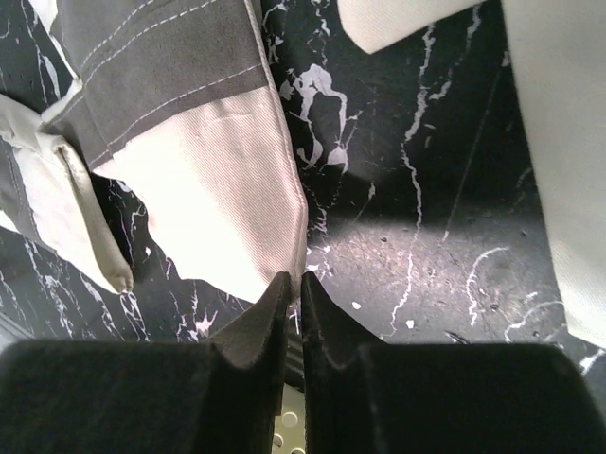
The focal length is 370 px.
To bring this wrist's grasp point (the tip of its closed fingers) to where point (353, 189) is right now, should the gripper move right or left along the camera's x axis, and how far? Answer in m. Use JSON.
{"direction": "right", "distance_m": 0.023}

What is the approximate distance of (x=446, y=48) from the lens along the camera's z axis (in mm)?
116

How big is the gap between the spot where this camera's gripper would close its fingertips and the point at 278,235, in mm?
20

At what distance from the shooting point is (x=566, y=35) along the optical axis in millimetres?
87

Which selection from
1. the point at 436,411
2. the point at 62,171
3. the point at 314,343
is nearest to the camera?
the point at 436,411

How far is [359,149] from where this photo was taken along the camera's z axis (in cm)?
14.6

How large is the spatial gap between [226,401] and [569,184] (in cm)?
11.2

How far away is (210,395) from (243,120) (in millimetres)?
125

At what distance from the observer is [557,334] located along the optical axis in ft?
0.452

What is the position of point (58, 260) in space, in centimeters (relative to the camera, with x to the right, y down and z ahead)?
(-23.2, 2.8, 34.8)

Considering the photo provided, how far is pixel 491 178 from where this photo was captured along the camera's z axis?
126mm

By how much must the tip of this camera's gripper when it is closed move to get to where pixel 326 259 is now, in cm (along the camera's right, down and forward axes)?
(1.3, -0.6, 3.0)

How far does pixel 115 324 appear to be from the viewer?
34.4 centimetres

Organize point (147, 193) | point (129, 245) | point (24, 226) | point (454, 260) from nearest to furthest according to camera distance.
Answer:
point (454, 260), point (147, 193), point (129, 245), point (24, 226)

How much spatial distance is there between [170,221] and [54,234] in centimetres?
16.0

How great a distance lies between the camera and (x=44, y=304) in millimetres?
422

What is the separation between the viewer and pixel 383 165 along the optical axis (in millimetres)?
143

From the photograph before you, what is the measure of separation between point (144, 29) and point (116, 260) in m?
0.176

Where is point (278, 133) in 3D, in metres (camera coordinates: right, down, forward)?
(-0.010, -0.038, 0.144)

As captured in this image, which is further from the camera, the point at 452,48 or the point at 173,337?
the point at 173,337

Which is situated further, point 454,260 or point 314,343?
point 454,260

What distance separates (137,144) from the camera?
0.168 m

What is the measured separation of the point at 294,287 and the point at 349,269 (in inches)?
1.36

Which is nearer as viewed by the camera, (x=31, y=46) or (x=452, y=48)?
(x=452, y=48)

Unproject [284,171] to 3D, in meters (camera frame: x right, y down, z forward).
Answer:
(-0.008, -0.024, 0.147)

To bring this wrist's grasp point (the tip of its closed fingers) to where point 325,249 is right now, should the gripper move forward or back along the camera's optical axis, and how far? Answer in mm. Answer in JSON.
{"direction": "forward", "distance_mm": 27}

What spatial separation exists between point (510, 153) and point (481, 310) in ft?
0.212
